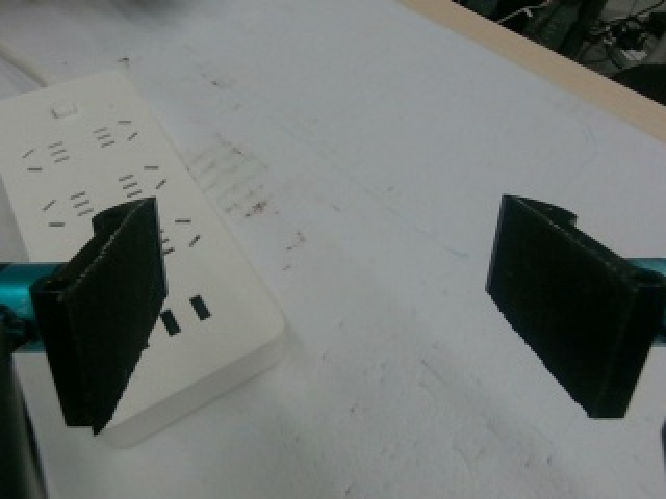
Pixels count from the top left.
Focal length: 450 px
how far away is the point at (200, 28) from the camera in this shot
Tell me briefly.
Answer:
From where the picture was taken, the point at (200, 28) is about 36.9 cm away.
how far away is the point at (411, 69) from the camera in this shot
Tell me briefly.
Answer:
From where the picture was taken, the point at (411, 69) is about 36.4 cm away.
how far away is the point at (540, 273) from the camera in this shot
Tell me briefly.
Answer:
From where the picture was taken, the point at (540, 273) is about 9.8 cm away.
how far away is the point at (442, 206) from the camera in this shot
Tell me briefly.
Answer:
From where the picture was taken, the point at (442, 206) is about 28.2 cm away.
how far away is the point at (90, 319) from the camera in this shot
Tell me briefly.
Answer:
From where the picture was taken, the point at (90, 319) is about 7.5 cm away.
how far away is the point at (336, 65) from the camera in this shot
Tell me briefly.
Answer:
From where the picture was taken, the point at (336, 65) is about 35.7 cm away.
